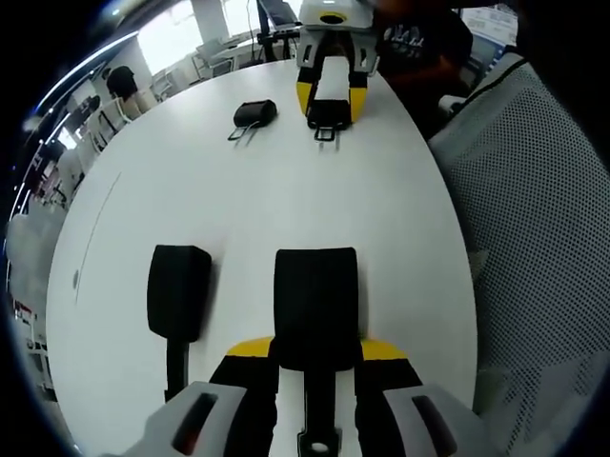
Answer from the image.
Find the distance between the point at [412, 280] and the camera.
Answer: I'd estimate 0.135 m.
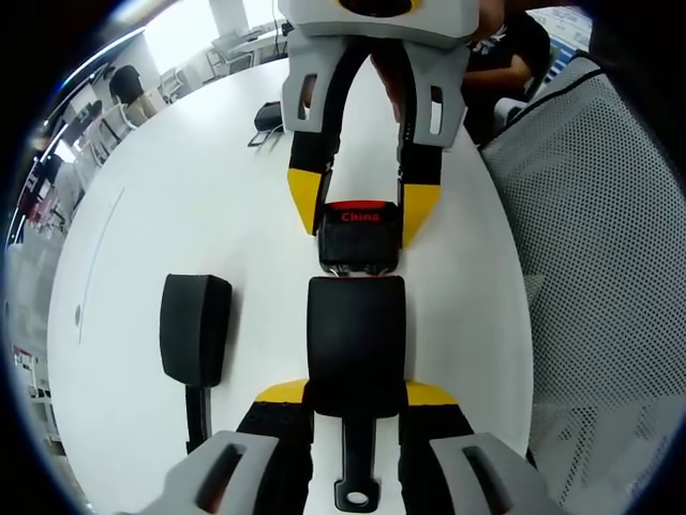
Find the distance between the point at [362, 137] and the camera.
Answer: I'd estimate 0.195 m.
